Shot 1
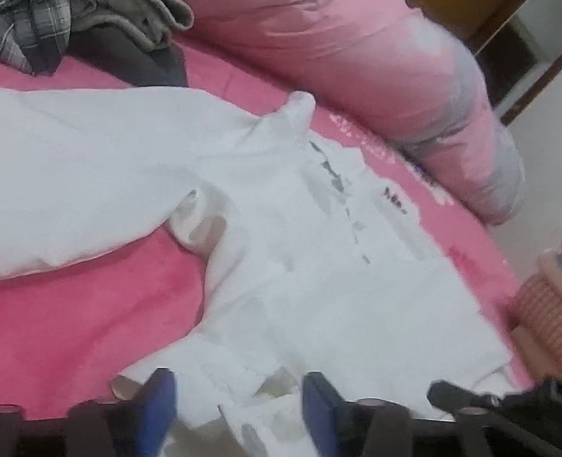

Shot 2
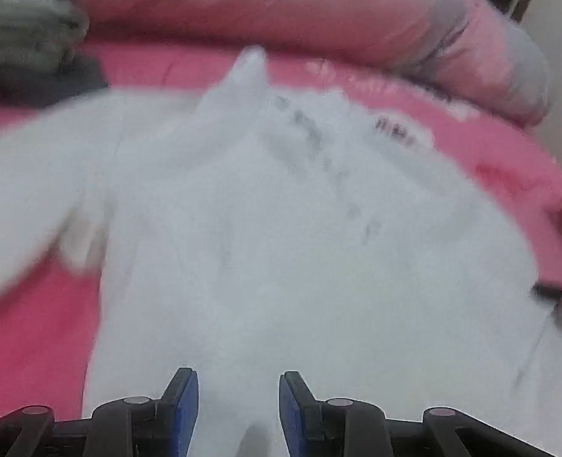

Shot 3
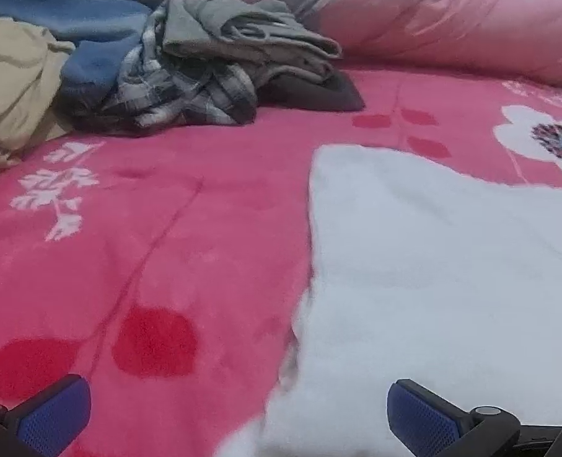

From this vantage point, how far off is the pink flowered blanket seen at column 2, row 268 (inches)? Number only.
9.6
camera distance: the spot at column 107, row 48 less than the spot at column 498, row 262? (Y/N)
N
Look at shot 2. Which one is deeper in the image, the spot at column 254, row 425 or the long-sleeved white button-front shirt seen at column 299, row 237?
long-sleeved white button-front shirt seen at column 299, row 237
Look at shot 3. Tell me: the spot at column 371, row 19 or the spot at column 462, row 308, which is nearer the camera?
spot at column 462, row 308
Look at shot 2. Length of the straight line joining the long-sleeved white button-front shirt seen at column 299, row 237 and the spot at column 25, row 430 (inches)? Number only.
9.0
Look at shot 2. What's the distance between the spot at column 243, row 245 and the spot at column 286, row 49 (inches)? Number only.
18.1
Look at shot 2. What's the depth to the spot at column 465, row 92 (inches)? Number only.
34.2
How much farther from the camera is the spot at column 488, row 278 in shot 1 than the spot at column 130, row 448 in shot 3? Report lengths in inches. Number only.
23.2
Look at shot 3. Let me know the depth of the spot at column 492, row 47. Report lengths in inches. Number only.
26.3
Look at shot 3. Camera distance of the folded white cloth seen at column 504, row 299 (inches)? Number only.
9.9
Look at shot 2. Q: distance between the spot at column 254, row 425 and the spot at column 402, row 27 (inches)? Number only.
27.3
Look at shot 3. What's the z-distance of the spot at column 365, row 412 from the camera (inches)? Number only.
6.8
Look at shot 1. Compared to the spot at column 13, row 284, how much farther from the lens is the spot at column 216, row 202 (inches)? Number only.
4.6
